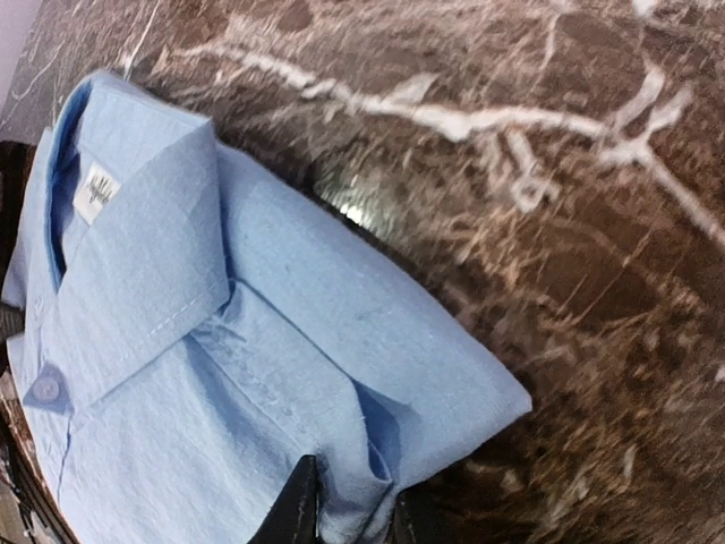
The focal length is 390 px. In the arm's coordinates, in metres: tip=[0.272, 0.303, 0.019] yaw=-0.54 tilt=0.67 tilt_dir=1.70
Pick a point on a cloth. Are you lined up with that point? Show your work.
Cloth: pixel (218, 334)
Where the gripper would land if lowered vertically: (353, 469)
Error right in the picture ≈ -0.040 m
Error up in the picture ≈ 0.034 m
Picture right, in the arm's axes = (cos(yaw), sin(yaw)) = (cos(-0.54), sin(-0.54)) = (0.858, -0.514)
Picture up, in the arm's axes = (-sin(yaw), cos(yaw)) = (0.514, 0.858)
Move = error right × picture right + error up × picture up = -0.040 × (0.858, -0.514) + 0.034 × (0.514, 0.858) = (-0.017, 0.050) m
Goal = tip + move = (0.272, 0.303) + (-0.017, 0.050) = (0.255, 0.353) m
Length of the move = √((-0.017)² + 0.050²) = 0.053 m
Lined up (within 0.02 m)? 0.053 ≥ 0.02, so no
